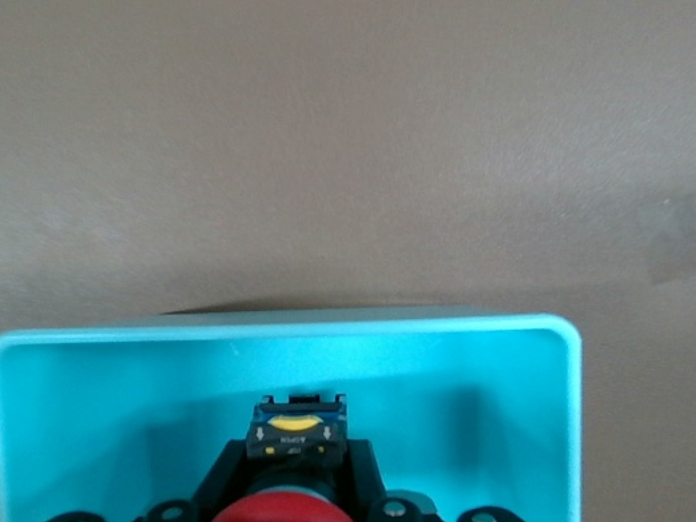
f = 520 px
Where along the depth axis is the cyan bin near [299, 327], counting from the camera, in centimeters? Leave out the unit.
12.9

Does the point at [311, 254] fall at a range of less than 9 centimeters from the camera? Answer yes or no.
No

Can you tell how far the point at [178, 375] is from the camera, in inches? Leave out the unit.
7.5

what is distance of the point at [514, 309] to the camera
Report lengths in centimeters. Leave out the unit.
19.2

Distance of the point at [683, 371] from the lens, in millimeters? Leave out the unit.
194

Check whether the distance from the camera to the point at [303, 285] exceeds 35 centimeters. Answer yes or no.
No

